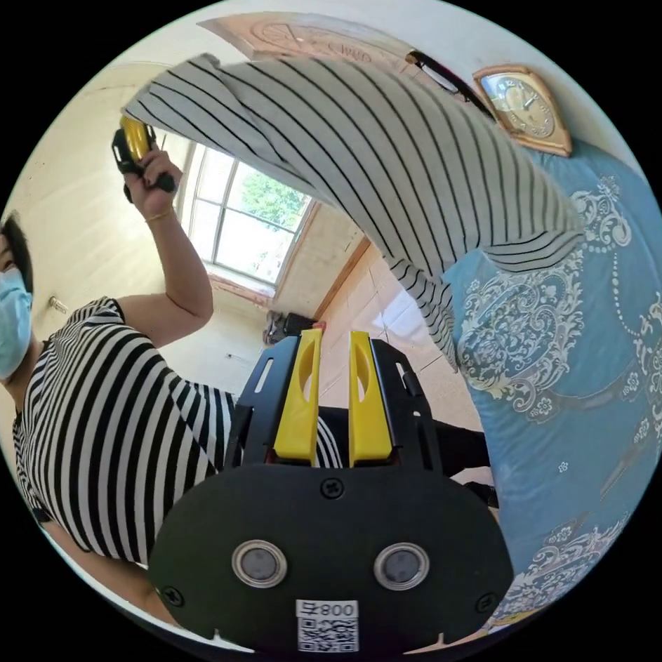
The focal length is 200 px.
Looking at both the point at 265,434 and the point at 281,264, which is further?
the point at 281,264

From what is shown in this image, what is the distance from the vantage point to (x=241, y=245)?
321.2cm

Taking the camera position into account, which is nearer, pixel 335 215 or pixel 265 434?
pixel 265 434

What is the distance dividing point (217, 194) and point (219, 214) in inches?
14.49

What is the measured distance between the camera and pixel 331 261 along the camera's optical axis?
3.276 metres

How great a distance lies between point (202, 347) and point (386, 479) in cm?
402.2

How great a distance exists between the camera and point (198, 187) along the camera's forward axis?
90.55 inches

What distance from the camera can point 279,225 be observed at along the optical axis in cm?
298.7

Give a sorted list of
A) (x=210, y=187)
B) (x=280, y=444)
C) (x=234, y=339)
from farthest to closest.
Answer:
1. (x=234, y=339)
2. (x=210, y=187)
3. (x=280, y=444)

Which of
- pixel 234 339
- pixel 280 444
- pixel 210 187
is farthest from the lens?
pixel 234 339

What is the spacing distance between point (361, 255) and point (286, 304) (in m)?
1.804

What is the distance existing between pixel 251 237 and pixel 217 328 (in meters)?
1.908

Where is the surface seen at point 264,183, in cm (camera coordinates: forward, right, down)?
(244.2, -101.8, -228.8)

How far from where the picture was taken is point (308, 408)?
2.86 inches

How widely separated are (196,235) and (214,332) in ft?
6.371

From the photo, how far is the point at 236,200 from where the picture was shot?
2.600m

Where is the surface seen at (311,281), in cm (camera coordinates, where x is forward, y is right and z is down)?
(358.8, -36.6, -92.0)

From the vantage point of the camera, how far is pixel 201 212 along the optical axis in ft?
8.706

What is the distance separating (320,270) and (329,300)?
687 mm

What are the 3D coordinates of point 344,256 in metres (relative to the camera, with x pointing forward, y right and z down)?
(3.200, 0.228, -1.265)

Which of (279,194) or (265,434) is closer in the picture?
(265,434)

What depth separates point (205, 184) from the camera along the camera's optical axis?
231.0cm

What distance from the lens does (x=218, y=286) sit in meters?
3.433
